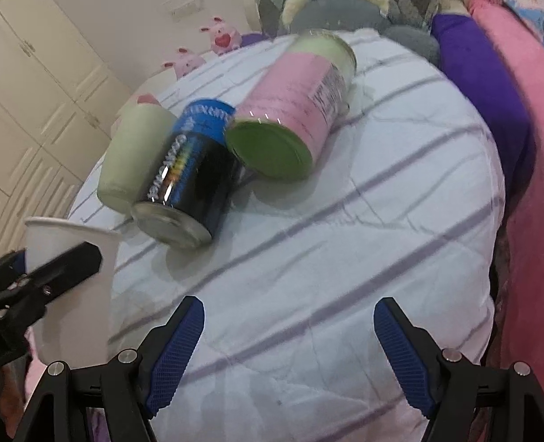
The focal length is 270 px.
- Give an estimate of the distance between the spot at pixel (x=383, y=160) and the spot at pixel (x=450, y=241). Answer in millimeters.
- 73 mm
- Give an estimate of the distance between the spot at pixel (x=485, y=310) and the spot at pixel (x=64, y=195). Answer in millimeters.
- 2082 mm
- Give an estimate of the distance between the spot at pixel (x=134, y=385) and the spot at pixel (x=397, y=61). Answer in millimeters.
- 324 mm
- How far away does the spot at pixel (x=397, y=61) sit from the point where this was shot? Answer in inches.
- 9.1 in
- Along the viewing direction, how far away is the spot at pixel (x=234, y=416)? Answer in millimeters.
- 125 mm
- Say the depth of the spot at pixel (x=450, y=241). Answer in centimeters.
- 12.9 cm
